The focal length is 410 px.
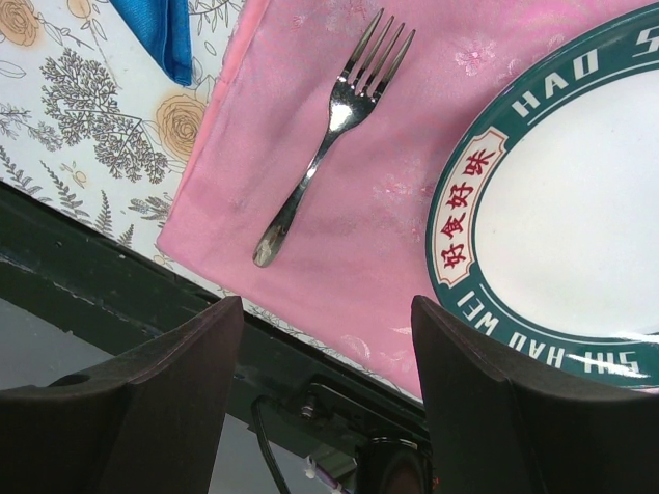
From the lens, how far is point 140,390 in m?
0.07

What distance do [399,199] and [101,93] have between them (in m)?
0.18

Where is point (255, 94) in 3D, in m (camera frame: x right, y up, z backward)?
(-0.036, 0.075, -0.201)

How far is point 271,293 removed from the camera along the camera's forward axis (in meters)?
0.28

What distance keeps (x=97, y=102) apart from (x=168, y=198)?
0.07 meters

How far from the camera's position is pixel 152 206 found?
0.869 ft

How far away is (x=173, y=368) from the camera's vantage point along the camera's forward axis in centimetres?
8.5

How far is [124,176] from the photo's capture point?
0.845ft

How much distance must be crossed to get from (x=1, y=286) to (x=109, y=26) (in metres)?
0.26

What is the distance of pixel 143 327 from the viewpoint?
0.33 meters

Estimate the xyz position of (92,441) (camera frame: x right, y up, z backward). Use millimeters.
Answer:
(-34, -28, -57)

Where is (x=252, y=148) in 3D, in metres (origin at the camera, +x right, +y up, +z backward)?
(-0.041, 0.052, -0.219)

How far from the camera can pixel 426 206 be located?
0.725 feet

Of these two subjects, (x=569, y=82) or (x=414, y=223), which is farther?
(x=414, y=223)

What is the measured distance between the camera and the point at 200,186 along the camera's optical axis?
235 millimetres

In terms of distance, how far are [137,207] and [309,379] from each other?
18.6cm

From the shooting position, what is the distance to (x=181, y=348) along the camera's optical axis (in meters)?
0.09

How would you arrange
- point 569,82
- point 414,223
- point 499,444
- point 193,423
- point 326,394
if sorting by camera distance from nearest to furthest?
point 499,444 < point 193,423 < point 569,82 < point 414,223 < point 326,394

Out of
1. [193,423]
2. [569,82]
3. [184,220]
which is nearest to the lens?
[193,423]

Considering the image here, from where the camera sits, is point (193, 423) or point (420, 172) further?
point (420, 172)

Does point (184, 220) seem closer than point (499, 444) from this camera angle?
No

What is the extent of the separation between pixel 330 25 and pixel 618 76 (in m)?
0.12

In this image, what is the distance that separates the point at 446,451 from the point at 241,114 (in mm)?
176
